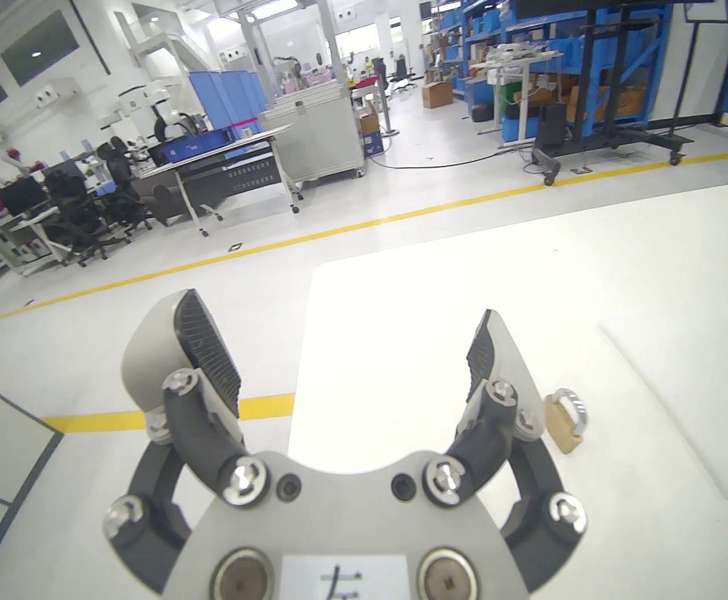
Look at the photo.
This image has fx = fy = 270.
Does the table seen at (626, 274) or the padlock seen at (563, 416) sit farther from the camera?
table
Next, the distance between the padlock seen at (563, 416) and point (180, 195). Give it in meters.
4.0
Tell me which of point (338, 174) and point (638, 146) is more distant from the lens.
point (338, 174)
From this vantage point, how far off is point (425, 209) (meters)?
2.1
